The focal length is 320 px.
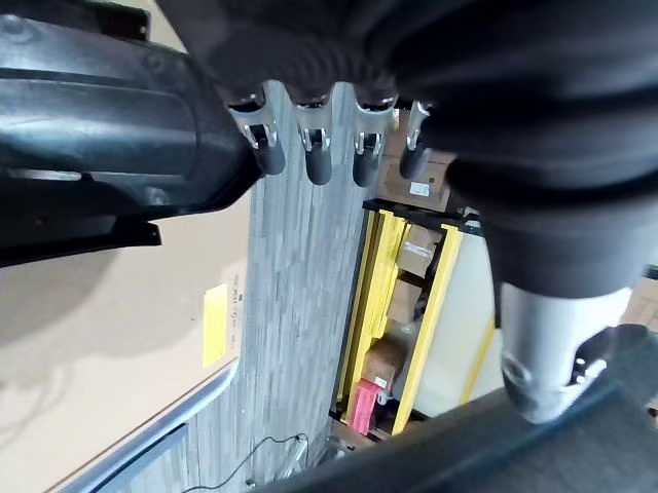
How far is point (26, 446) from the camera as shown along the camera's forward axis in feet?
0.700

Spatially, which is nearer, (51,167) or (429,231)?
(51,167)

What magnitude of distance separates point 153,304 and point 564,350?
28.8cm

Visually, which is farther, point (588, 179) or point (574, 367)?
point (574, 367)

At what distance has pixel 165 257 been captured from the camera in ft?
0.893

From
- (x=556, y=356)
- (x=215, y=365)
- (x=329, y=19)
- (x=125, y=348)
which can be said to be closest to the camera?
(x=329, y=19)

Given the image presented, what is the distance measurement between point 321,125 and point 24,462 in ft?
0.978

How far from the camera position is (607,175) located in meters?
0.064

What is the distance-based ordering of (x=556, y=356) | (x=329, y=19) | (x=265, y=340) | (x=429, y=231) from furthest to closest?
1. (x=429, y=231)
2. (x=265, y=340)
3. (x=556, y=356)
4. (x=329, y=19)

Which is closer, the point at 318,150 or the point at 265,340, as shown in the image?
the point at 318,150

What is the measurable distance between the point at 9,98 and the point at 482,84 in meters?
0.212

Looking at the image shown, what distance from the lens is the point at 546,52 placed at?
50 mm

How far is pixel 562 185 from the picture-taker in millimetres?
68

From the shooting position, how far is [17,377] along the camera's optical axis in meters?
0.197

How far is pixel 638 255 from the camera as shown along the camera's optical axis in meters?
0.075

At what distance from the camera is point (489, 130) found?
0.064 meters

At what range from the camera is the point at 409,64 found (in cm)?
6.1

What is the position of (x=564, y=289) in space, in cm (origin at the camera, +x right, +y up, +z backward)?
(6.1, -0.7, -8.5)

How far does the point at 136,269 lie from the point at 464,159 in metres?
0.256

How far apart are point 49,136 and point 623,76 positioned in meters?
0.232

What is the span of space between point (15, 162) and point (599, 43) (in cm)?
23.2

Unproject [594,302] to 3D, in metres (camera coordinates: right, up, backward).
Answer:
(0.069, -0.011, -0.085)

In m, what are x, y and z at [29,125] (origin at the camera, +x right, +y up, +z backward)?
(-0.155, 0.069, -0.160)
